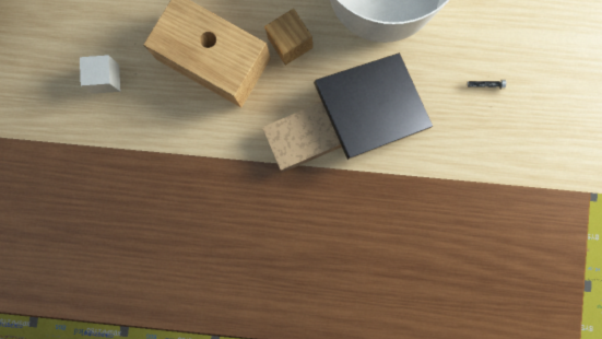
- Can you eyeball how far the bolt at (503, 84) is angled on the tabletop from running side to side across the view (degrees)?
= 1
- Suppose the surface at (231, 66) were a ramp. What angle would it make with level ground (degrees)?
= 0
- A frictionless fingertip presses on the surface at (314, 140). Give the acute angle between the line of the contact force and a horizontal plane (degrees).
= 90
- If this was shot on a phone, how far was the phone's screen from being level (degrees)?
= 8
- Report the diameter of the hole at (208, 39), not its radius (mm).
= 15
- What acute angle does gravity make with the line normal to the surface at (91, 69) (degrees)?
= 0
